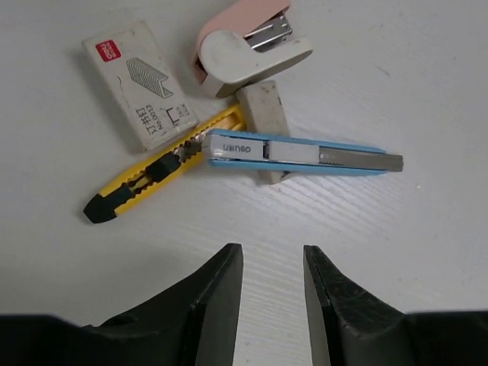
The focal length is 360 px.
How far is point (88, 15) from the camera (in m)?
0.173
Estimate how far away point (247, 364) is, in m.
0.209
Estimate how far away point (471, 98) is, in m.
0.276
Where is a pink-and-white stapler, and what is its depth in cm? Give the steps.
Pixel: (244, 45)
Edge pixels: (192, 66), (286, 21)
Apparent size = sqrt((286 - 192)^2 + (66 - 21)^2) = 104 px
Actual size: about 5.5 cm
Distance from the camera = focal length * actual size / apparent size = 360 * 5.5 / 104 = 19.0 cm
